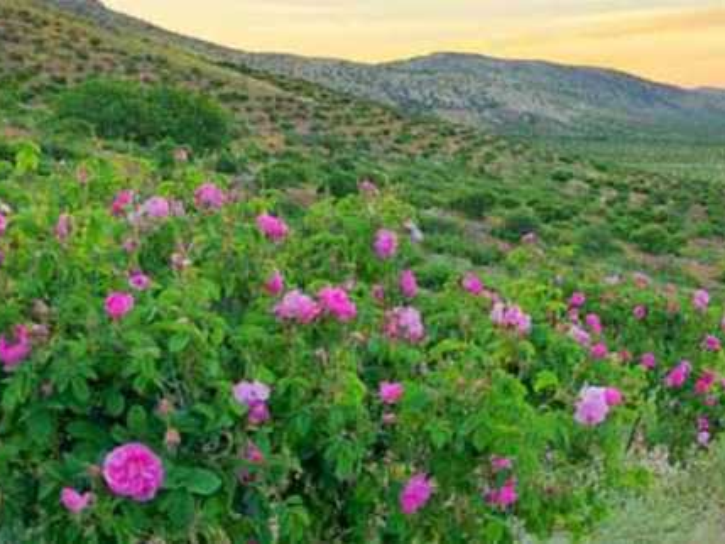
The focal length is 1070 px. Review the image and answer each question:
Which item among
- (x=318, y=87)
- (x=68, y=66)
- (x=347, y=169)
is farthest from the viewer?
(x=318, y=87)

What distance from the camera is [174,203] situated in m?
3.57

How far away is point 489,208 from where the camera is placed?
25507mm

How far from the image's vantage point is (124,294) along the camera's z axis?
2680mm

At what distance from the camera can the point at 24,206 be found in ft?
10.9

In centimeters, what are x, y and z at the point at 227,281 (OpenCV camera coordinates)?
(-40, 3, 315)

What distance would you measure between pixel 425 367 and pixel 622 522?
2331 millimetres

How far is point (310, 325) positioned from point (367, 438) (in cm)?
36

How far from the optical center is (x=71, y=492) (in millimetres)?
2349

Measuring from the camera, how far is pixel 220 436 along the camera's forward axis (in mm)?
2754

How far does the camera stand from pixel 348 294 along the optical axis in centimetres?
335

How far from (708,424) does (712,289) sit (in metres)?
13.4

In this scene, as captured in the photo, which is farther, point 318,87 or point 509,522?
point 318,87

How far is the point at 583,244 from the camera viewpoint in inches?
876

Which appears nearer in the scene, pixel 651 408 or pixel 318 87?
pixel 651 408

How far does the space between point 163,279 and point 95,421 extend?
64 cm

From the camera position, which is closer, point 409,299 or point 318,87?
point 409,299

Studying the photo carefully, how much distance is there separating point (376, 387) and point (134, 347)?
978 mm

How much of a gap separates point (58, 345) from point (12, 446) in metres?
0.26

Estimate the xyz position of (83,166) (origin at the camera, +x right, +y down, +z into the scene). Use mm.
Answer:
(-971, -368, 3735)

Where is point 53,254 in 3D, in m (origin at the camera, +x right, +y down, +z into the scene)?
(-0.78, -0.04, 2.72)

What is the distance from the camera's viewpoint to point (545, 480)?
3.57 metres

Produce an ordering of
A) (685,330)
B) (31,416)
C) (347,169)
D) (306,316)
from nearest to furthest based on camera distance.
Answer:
(31,416), (306,316), (685,330), (347,169)
